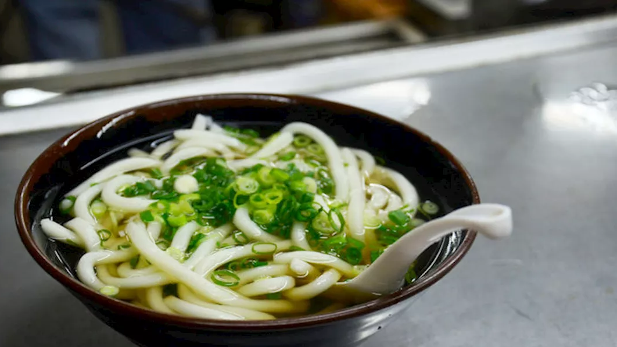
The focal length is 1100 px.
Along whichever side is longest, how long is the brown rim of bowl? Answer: Maybe 18 cm.
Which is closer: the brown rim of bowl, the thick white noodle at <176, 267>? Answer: The brown rim of bowl, it seems.
